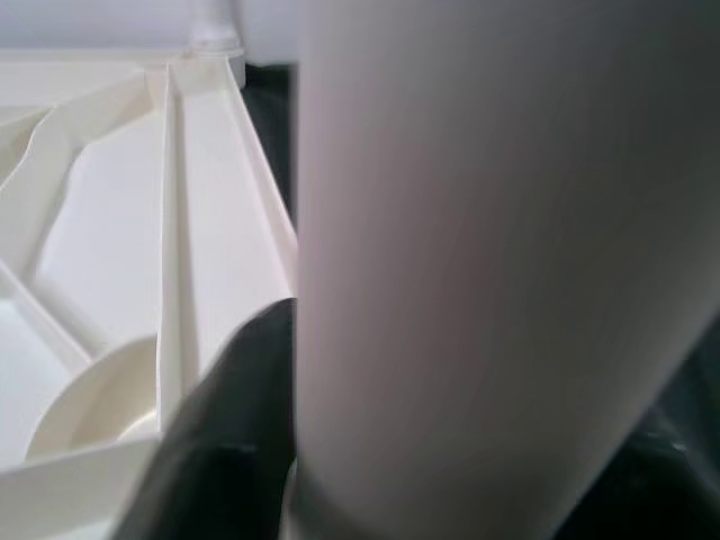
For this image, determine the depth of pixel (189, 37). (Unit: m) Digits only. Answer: 0.435
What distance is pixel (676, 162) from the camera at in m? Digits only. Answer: 0.045
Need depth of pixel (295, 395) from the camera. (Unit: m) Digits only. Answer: 0.063
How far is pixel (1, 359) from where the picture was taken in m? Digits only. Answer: 0.158
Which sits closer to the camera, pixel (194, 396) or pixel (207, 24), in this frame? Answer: pixel (194, 396)
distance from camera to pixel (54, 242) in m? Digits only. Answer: 0.233
